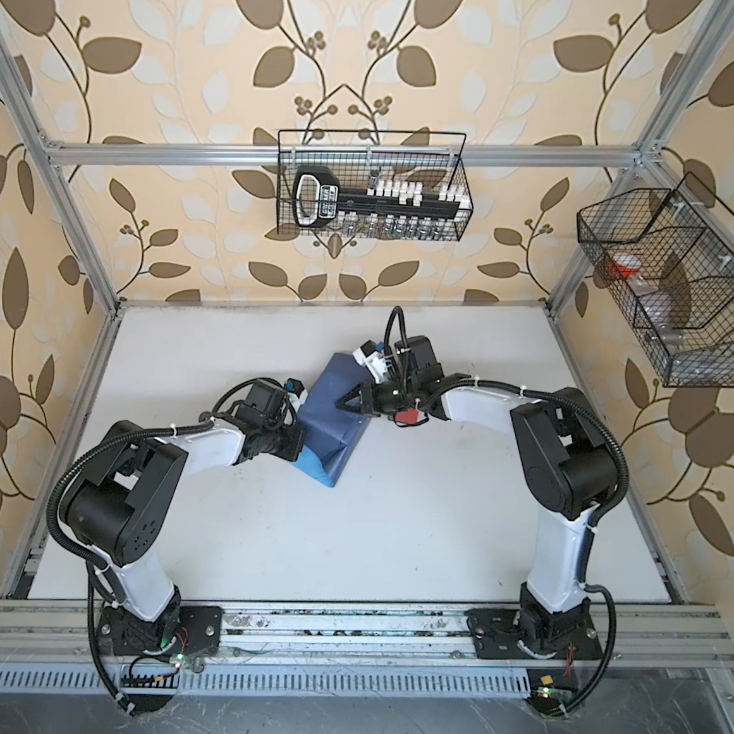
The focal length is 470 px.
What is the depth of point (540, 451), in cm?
53.0
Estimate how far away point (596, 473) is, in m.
0.528
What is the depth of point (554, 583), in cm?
61.9
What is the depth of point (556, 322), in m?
1.253
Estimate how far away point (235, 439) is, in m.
0.666
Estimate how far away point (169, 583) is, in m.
0.653
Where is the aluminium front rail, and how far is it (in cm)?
(387, 627), 76.2 cm
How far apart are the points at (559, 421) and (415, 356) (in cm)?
26.5
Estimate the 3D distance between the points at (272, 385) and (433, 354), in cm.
28.7
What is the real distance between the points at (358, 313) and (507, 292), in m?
0.404
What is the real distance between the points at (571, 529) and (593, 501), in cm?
4.6
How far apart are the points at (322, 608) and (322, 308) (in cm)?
71.0
